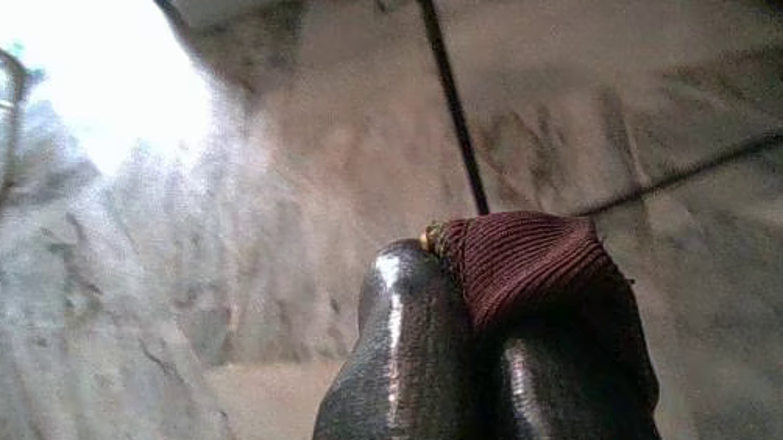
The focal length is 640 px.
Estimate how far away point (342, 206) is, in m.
0.948
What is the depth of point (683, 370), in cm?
75.1
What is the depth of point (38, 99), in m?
1.190
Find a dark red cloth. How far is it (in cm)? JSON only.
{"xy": [518, 264], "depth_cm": 7.0}
